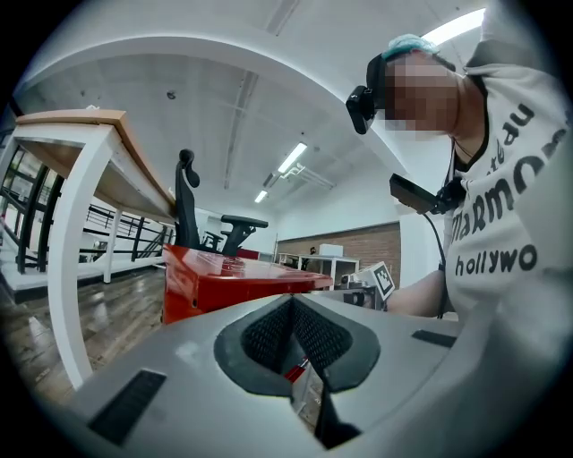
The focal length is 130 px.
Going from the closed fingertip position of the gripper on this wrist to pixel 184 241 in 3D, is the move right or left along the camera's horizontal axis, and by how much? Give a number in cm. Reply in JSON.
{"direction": "left", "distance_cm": 54.9}

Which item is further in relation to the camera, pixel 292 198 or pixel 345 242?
pixel 292 198

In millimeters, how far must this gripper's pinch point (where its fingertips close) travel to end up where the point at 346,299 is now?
133

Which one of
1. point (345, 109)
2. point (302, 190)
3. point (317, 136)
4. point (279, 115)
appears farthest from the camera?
point (302, 190)

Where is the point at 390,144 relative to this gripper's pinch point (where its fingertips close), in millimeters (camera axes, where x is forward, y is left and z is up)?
(1446, -1502, 1306)

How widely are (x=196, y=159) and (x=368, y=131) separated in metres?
5.348

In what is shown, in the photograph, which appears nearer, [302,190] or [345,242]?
[345,242]

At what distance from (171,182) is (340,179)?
6.395 metres

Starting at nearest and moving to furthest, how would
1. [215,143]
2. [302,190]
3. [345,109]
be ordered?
[345,109] → [215,143] → [302,190]

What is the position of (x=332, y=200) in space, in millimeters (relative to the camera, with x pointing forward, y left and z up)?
(3698, -1219, 776)

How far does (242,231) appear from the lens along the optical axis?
654 mm

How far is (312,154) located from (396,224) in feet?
8.484

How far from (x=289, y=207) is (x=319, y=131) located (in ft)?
11.967

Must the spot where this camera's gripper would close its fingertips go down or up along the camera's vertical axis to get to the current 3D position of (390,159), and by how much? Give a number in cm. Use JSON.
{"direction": "up", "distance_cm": 109.4}

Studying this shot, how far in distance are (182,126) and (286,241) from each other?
543.5 centimetres

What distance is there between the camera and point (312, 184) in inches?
175.91

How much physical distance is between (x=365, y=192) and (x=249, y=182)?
4363 mm

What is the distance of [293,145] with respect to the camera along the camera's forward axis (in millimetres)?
3194

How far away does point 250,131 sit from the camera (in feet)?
9.570

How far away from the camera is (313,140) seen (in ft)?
9.608

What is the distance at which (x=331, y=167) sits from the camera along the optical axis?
3.600 metres

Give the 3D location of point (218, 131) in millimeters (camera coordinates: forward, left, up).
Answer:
(2939, 1883, 2607)

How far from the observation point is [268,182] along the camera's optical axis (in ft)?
13.514

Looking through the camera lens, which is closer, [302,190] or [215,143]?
[215,143]

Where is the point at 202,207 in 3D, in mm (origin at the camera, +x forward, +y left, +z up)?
(5344, 3796, 931)

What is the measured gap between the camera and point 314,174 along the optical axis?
3355 mm

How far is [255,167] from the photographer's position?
4.333 m
